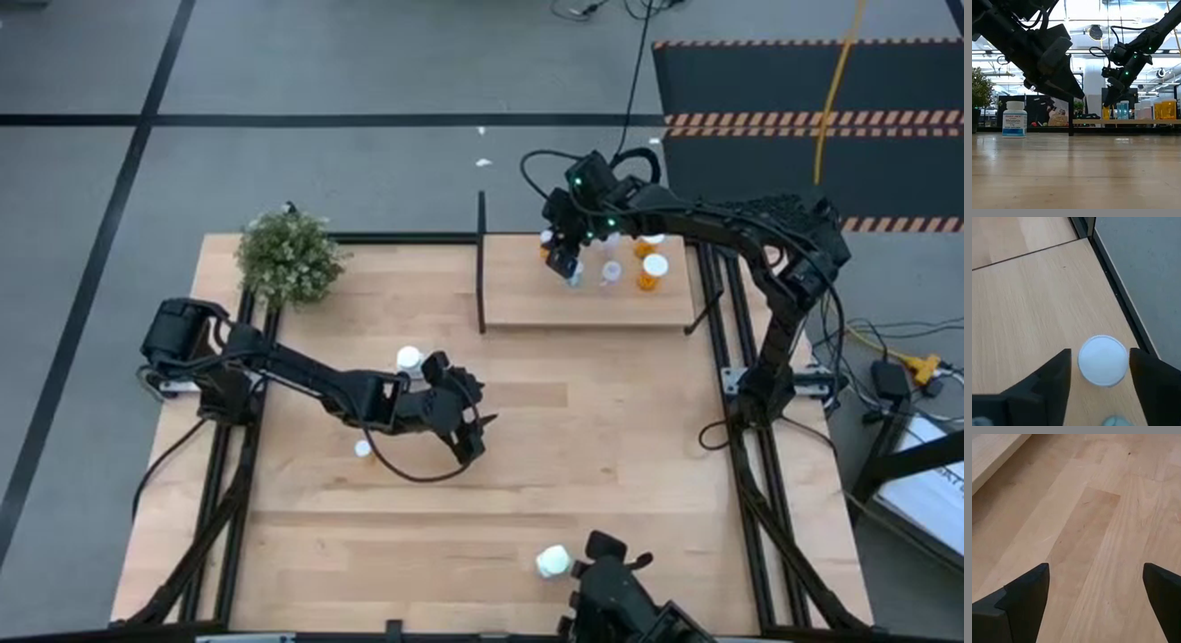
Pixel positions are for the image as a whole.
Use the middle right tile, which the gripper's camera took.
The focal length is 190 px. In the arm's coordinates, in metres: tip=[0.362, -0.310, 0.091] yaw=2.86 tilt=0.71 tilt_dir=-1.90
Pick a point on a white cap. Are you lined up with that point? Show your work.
White cap: at (1103, 360)
Spot straight below the gripper: (1100, 355)
Gap right in the picture ≈ -0.001 m
Gap up in the picture ≈ -0.005 m
Picture right, in the arm's axes = (cos(yaw), sin(yaw)) = (cos(2.86), sin(2.86)) = (-0.961, 0.278)
Picture up, in the arm's axes = (-sin(yaw), cos(yaw)) = (-0.278, -0.961)
Move = gap right · picture right + gap up · picture up = -0.001 · (-0.961, 0.278) + (-0.005) · (-0.278, -0.961) = (0.002, 0.005) m
New position = tip + move = (0.362, -0.310) + (0.002, 0.005) = (0.364, -0.305) m
Distance to move = √(0.002² + 0.005²) = 0.005 m
Lined up (within 0.02 m)? 0.005 < 0.02, so yes
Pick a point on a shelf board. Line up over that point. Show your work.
Shelf board: at (1011, 322)
Spot straight below the gripper: (1100, 355)
Gap right in the picture ≈ -0.069 m
Gap up in the picture ≈ 0.037 m
Picture right, in the arm's axes = (cos(yaw), sin(yaw)) = (cos(2.86), sin(2.86)) = (-0.961, 0.278)
Picture up, in the arm's axes = (-sin(yaw), cos(yaw)) = (-0.278, -0.961)
Move = gap right · picture right + gap up · picture up = -0.069 · (-0.961, 0.278) + 0.037 · (-0.278, -0.961) = (0.056, -0.055) m
New position = tip + move = (0.362, -0.310) + (0.056, -0.055) = (0.418, -0.365) m
Distance to move = √(0.056² + (-0.055)²) = 0.078 m
Lined up to begin with (within 0.02 m)? 0.078 ≥ 0.02, so no
